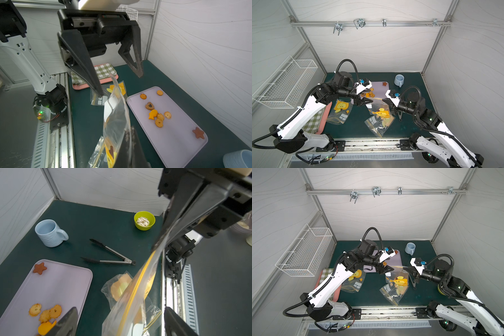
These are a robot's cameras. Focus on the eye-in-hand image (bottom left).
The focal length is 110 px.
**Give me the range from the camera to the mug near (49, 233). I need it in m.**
0.478 m.

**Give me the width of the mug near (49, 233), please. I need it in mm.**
95 mm.

